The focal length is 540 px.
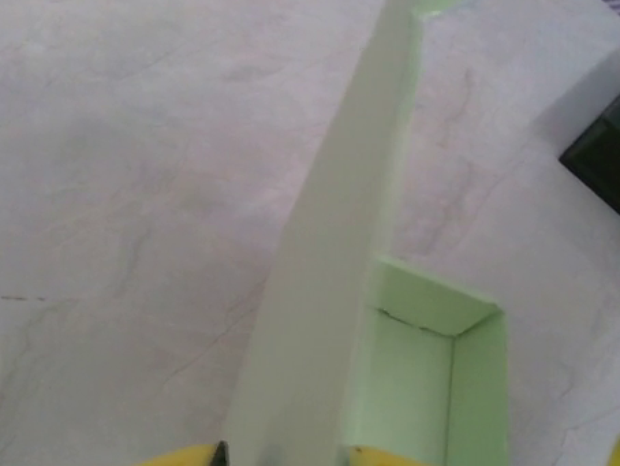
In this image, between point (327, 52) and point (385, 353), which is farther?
point (327, 52)

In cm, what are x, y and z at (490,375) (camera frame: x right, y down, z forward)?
(8.3, 6.6, 24.8)

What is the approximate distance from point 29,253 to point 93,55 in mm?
134

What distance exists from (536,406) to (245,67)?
25.7 centimetres

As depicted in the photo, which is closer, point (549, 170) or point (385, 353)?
point (385, 353)

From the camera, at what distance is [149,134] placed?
0.949 feet

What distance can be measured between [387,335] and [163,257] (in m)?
0.117

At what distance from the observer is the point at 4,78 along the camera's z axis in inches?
10.93

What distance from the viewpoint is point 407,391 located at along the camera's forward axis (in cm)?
25.7

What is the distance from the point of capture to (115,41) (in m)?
0.317

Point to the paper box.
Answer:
(318,325)

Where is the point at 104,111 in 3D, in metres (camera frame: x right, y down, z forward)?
(-0.111, -0.066, 0.287)

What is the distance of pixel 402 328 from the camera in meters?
0.276

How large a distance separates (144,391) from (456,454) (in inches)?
5.64

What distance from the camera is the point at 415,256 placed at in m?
0.305

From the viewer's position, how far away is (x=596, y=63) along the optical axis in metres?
0.488

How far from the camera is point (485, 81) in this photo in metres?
0.419

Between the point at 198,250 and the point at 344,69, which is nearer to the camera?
the point at 198,250
